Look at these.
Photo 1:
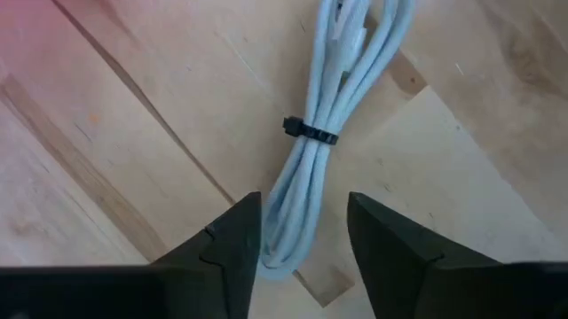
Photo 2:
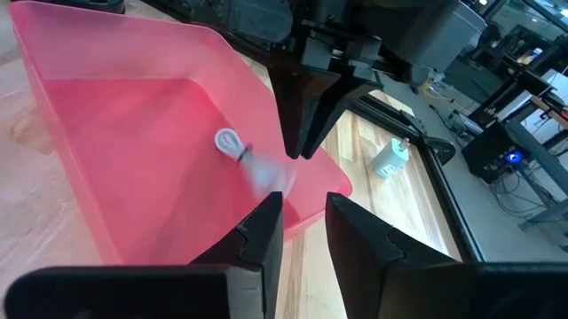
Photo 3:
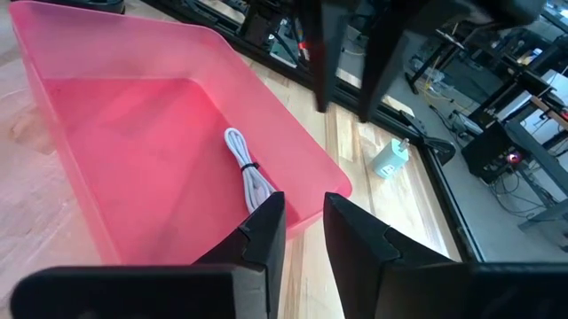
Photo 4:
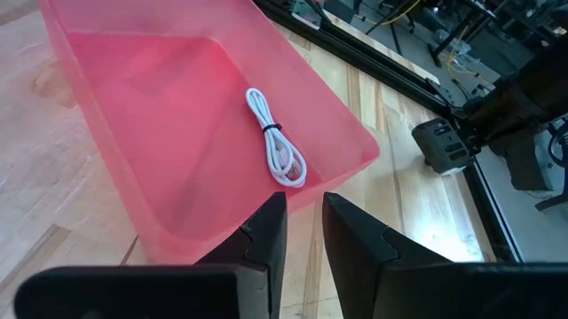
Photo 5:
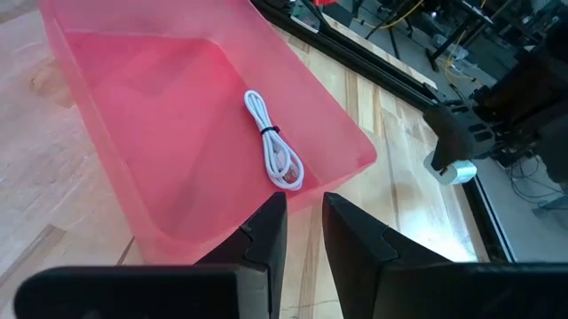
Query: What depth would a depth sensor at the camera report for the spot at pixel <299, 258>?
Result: Somewhere near 224 mm.
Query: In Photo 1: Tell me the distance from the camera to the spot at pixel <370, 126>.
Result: I'd say 109 mm.
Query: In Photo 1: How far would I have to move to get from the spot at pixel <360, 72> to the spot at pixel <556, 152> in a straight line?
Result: They're about 81 mm apart.
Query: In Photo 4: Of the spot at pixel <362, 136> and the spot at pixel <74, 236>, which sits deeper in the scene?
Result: the spot at pixel <362, 136>
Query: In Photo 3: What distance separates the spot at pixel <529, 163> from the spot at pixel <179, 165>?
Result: Around 3587 mm.
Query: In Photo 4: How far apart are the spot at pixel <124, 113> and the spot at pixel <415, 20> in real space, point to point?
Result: approx 4526 mm
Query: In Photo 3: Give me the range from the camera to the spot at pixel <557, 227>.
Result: The spot at pixel <557, 227> sits about 2733 mm away.
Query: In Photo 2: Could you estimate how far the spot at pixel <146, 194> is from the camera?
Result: Looks like 230 mm.
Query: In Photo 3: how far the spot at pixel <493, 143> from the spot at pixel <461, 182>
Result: Somewhere around 632 mm.
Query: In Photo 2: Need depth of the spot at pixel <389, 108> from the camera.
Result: 567 mm or so.
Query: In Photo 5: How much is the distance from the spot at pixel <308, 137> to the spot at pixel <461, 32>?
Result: Around 4284 mm, point to point.
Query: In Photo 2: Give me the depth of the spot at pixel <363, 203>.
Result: Maybe 355 mm.
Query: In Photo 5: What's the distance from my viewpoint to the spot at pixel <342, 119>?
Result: 258 mm.
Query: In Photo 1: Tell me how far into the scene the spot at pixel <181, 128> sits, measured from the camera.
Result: Roughly 113 mm.
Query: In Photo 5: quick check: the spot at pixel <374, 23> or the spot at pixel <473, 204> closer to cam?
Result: The spot at pixel <473, 204> is in front.
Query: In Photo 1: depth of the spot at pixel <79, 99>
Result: Somewhere near 114 mm.
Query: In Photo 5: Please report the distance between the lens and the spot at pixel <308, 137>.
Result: Depth: 289 mm.
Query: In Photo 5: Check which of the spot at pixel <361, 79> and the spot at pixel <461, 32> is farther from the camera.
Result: That's the spot at pixel <461, 32>.
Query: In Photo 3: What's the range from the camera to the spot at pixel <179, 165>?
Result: Looks like 265 mm.
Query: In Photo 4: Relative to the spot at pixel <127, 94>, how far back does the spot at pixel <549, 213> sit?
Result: I'd say 2204 mm.
